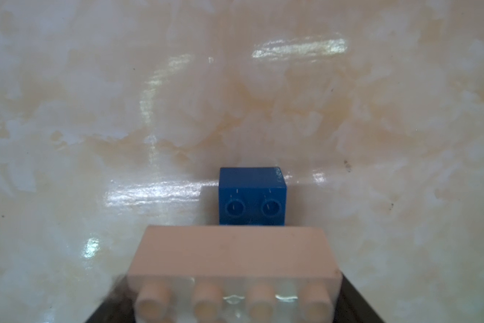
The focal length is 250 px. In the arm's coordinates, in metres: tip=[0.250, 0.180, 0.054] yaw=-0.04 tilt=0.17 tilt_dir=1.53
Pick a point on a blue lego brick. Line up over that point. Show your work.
Blue lego brick: at (252, 188)
Where the gripper would land: (229, 278)
Offset right in the picture ≈ 0.010 m
Offset up in the picture ≈ 0.025 m
Picture right, in the arm's axes = (cos(yaw), sin(yaw)) = (cos(-0.04), sin(-0.04)) = (0.999, -0.040)
Picture up, in the arm's axes = (-sin(yaw), cos(yaw)) = (0.040, 0.999)
Move = offset right * picture right + offset up * picture up = 0.010 * (0.999, -0.040) + 0.025 * (0.040, 0.999) = (0.011, 0.025) m
Goal = tip + move = (0.250, 0.180) + (0.011, 0.025) = (0.261, 0.205) m
Length of the move = sqrt(0.011^2 + 0.025^2) = 0.027 m
Lined up to begin with (within 0.02 m)? 0.027 >= 0.02, so no
